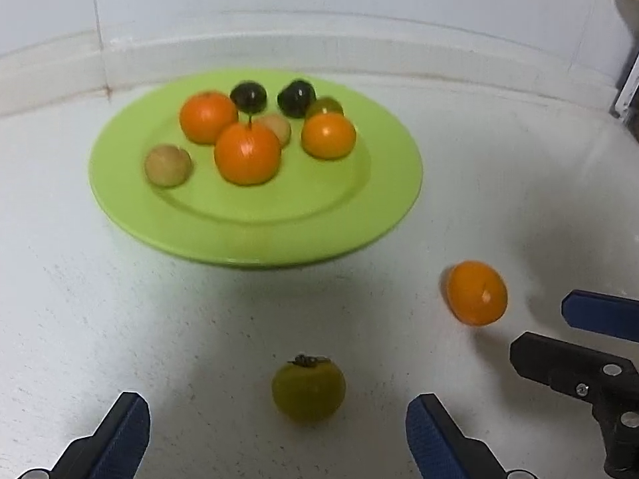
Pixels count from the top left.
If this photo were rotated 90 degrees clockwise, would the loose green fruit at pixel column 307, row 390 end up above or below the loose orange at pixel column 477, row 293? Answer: Above.
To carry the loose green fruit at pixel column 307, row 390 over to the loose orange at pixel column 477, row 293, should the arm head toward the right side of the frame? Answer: Yes.
